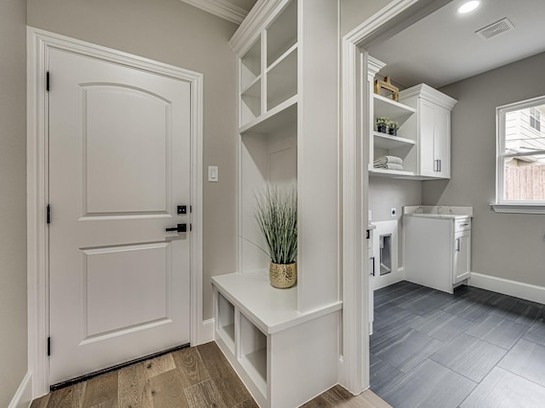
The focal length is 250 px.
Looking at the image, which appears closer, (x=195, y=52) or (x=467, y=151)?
(x=195, y=52)

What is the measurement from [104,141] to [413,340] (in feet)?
8.67

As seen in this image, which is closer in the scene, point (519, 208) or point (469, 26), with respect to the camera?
point (469, 26)

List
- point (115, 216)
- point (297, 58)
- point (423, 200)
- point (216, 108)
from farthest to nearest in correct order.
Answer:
point (423, 200) > point (216, 108) > point (115, 216) > point (297, 58)

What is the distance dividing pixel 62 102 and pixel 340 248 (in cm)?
182

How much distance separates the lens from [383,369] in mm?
1628

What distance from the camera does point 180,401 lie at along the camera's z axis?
135 cm

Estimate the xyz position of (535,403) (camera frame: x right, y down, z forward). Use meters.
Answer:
(1.43, 1.08, 1.32)

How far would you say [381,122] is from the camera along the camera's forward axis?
2692 mm

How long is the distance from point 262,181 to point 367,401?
1627 mm

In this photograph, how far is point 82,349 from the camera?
1.54m

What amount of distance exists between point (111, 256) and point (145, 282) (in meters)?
0.27

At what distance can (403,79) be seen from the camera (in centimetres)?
321

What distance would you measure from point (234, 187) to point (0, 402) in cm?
161

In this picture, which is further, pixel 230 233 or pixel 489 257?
pixel 489 257

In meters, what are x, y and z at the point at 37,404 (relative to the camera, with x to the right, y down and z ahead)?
(-1.26, 1.08, 1.37)

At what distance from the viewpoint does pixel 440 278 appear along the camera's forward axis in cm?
294

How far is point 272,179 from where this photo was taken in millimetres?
2141

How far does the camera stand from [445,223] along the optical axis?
2884 millimetres

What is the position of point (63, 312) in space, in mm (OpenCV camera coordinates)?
(-1223, 638, 1494)

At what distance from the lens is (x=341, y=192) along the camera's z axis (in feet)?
4.74

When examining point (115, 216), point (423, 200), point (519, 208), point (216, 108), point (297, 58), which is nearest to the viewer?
point (297, 58)

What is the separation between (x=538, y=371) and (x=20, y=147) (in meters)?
3.33
